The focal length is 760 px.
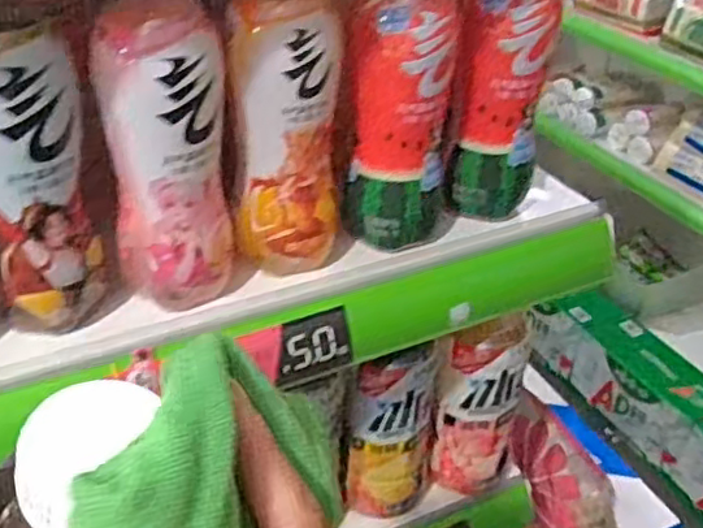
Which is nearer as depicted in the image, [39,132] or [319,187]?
[39,132]

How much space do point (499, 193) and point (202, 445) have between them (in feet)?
1.32

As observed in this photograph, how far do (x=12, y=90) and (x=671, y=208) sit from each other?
1.96m

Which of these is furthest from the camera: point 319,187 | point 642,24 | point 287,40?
point 642,24

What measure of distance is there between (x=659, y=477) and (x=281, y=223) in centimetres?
172.7

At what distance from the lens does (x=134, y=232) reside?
426mm

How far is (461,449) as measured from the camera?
0.70 meters

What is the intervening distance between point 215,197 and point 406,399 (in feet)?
0.90

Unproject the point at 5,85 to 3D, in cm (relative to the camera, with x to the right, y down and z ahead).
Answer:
(-16.1, -8.3, 34.1)

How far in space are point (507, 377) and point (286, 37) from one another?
14.99 inches

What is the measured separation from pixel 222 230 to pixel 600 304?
185.2 centimetres

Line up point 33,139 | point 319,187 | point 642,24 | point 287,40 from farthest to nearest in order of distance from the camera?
point 642,24 > point 319,187 > point 287,40 > point 33,139

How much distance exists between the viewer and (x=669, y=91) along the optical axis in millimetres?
2075

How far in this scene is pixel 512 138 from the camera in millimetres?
516

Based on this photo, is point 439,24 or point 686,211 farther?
point 686,211

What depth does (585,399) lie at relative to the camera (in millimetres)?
2088

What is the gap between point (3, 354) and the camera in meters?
0.42

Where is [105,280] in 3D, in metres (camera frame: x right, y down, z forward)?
(-0.144, 0.009, 0.440)

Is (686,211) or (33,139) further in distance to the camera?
(686,211)

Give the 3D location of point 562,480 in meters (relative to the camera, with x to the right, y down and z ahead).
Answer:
(0.243, 0.250, 0.915)

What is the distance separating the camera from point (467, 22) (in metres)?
0.48

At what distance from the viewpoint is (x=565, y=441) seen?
0.93m

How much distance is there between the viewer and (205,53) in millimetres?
377
